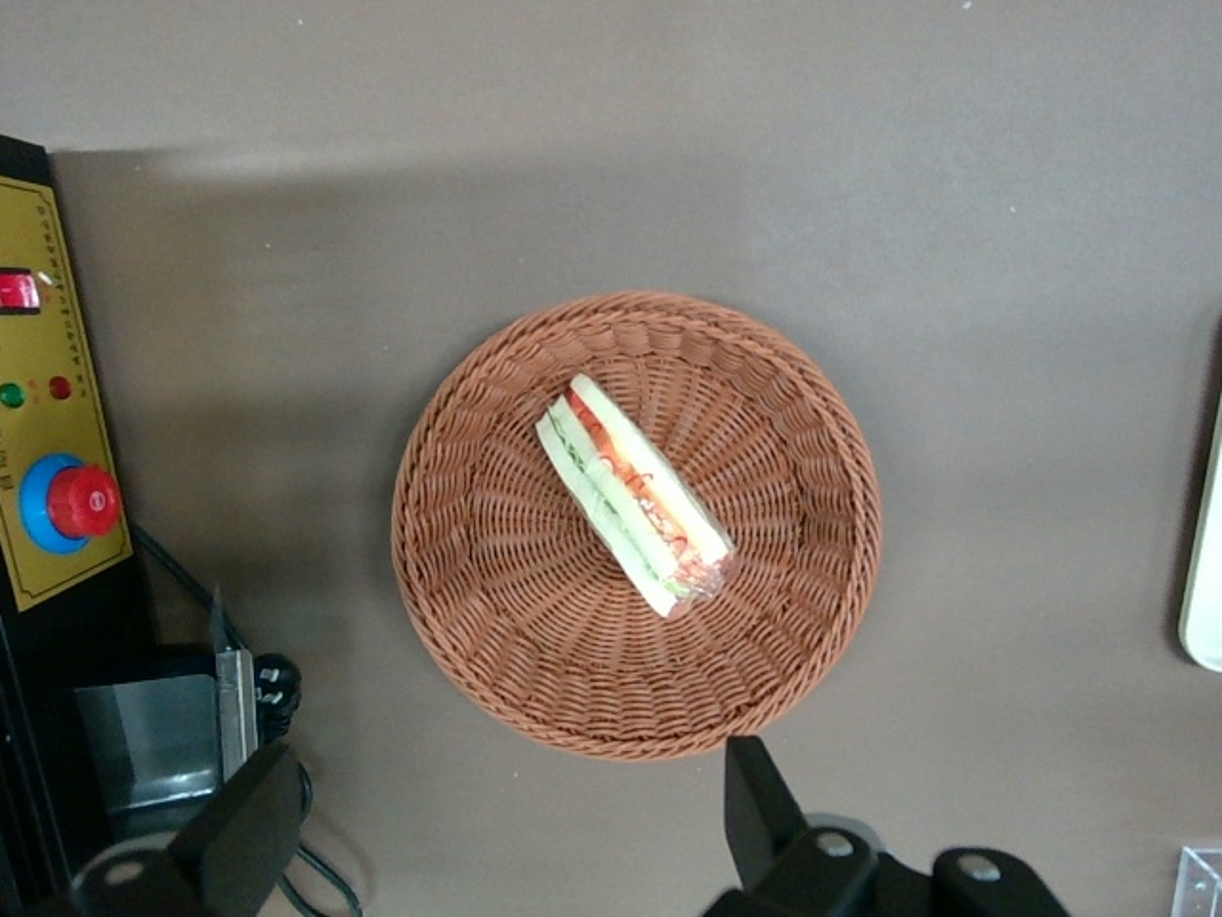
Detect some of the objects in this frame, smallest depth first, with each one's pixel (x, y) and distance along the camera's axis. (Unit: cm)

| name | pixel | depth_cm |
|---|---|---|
| wrapped sandwich | [661, 537] | 37.9 |
| black yellow control box | [75, 610] | 42.8 |
| brown wicker basket | [501, 575] | 49.2 |

